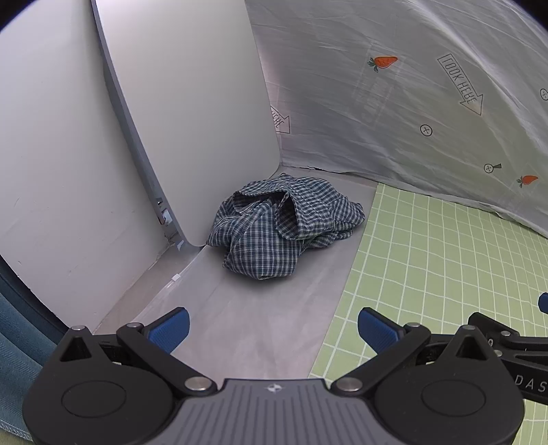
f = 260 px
Operator: How far back is the spot at x=210, y=281 relative to the spot at x=389, y=370, as seen by the camera (centimetres)?
Robot: 36.1
Operator: Depth reading at the spot at x=346, y=240 (centimetres)?
Robot: 46.4
Operator: Which is closer: the spot at x=317, y=99, the spot at x=77, y=109?
Robot: spot at x=77, y=109
Operator: Find the distance between the spot at x=159, y=98 and the camera. In centimetres, please.
Robot: 32.1
Operator: What's the depth of the spot at x=380, y=273 in this frame (centimetres)?
Robot: 40.0
